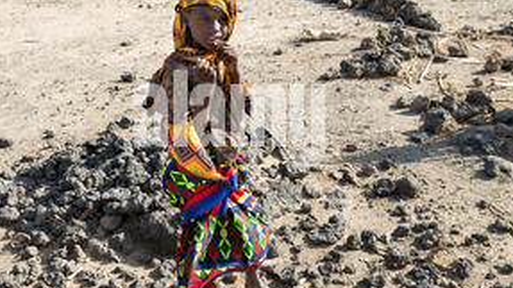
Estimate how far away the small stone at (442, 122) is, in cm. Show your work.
Edges: (422, 125), (457, 125)
Real span ~ 32.8 cm
Apparent span = 457 - 422 = 35 px
Focal length ~ 530 px
Depth = focal length * real span / apparent span = 530 * 32.8 / 35 = 496.7 cm
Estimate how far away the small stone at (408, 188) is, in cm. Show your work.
Edges: (394, 187), (420, 187)
Real span ~ 20.2 cm
Apparent span = 420 - 394 = 26 px
Depth = focal length * real span / apparent span = 530 * 20.2 / 26 = 411.8 cm
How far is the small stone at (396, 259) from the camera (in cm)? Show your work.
Edges: (383, 258), (412, 258)
Real span ~ 18.5 cm
Apparent span = 412 - 383 = 29 px
Depth = focal length * real span / apparent span = 530 * 18.5 / 29 = 338.1 cm
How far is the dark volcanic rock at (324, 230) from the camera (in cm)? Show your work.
Edges: (309, 242), (343, 217)
Real span ~ 29.3 cm
Apparent span = sqrt((343 - 309)**2 + (242 - 217)**2) = 42 px
Depth = focal length * real span / apparent span = 530 * 29.3 / 42 = 369.7 cm
